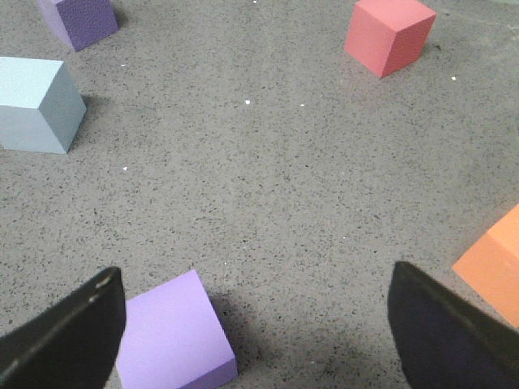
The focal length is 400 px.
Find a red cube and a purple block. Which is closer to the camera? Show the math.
Red cube: at (388, 32), depth ≈ 41.1 cm
Purple block: at (175, 348), depth ≈ 22.8 cm
Compare the depths: 22.8 < 41.1
Answer: purple block
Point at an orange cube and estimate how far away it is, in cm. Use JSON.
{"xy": [489, 267], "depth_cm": 28.7}
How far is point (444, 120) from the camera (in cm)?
41.7
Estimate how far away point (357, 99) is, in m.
0.43
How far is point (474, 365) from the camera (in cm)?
7.6
